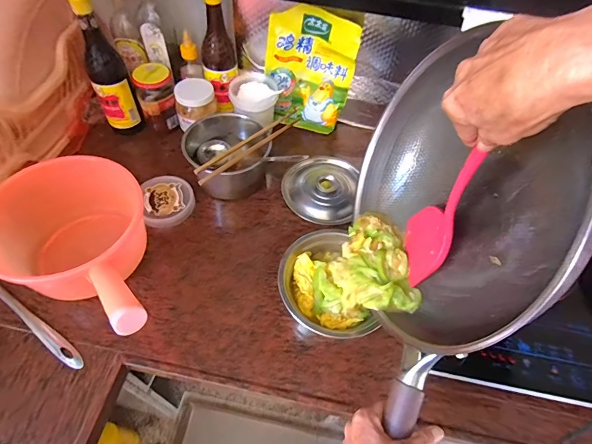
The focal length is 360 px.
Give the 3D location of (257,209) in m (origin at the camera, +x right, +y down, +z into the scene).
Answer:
(-0.070, -0.022, 0.656)

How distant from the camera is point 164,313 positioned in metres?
0.531

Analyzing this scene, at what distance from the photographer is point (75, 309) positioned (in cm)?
52.8

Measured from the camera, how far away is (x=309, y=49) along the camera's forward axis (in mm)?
700

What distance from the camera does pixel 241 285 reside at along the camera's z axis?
564mm

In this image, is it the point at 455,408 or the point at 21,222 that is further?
the point at 21,222

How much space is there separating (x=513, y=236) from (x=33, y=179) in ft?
2.192

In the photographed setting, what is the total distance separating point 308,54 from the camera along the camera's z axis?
0.708 m

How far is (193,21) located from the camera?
2.261ft

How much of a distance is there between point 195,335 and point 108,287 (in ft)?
0.478

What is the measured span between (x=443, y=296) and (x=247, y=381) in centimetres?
27.8

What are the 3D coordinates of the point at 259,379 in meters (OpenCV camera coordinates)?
(-0.050, 0.215, 0.490)

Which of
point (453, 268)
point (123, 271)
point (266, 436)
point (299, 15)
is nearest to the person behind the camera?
point (453, 268)

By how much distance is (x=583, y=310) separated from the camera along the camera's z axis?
0.712 m

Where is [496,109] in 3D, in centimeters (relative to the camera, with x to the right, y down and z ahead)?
(12.1, -6.8, 21.8)

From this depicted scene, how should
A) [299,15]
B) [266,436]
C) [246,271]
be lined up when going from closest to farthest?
1. [246,271]
2. [299,15]
3. [266,436]

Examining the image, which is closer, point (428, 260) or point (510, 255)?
point (510, 255)

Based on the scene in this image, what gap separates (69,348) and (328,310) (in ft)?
1.196

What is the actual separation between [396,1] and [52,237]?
655mm

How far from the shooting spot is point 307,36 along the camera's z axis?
0.683 meters

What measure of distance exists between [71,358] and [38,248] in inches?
6.86

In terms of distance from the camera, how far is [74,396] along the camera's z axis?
460mm
